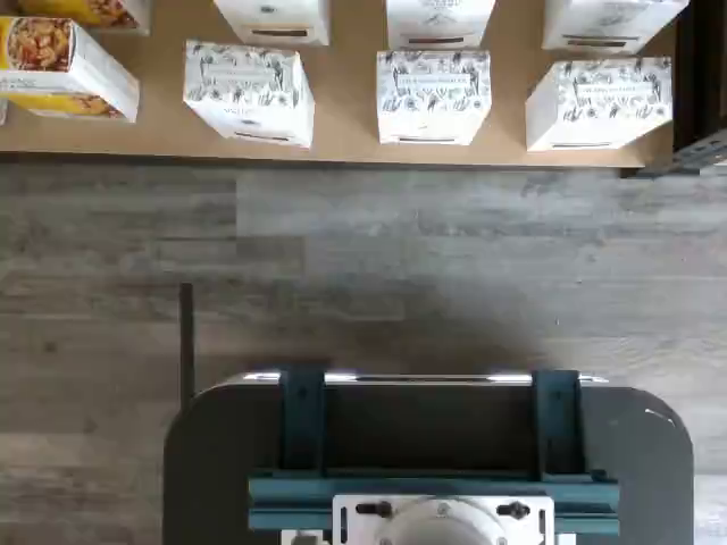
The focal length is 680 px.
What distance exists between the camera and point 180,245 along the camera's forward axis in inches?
39.11

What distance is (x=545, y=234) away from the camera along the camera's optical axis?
0.978 meters

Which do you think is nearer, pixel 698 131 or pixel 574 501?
pixel 574 501

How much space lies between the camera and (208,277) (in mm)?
992

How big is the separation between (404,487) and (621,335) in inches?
21.06

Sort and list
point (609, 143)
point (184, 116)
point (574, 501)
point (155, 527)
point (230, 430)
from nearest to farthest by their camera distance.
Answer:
point (574, 501) < point (230, 430) < point (609, 143) < point (184, 116) < point (155, 527)

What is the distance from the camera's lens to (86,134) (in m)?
0.929

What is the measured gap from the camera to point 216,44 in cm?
74.3

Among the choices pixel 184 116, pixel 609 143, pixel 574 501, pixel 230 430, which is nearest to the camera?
pixel 574 501

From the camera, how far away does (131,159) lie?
99.6 centimetres

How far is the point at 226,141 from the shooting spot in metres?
0.926

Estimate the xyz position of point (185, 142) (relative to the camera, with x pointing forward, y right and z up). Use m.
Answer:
(0.927, -0.253, 0.192)

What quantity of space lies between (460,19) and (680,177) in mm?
401

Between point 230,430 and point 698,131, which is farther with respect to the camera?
point 698,131

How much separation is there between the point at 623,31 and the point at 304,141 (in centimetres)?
41.2

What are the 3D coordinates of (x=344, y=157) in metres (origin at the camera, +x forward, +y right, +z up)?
(0.925, -0.038, 0.173)

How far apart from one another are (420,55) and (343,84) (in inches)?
8.26

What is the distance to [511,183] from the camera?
980 millimetres

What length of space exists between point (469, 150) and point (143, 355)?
0.546 meters

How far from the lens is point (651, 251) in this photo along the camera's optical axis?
0.972 m

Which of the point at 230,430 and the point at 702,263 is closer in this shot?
the point at 230,430

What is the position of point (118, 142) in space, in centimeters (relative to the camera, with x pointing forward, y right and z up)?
(92.9, -34.3, 19.2)

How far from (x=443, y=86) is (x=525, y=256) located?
32.9 centimetres
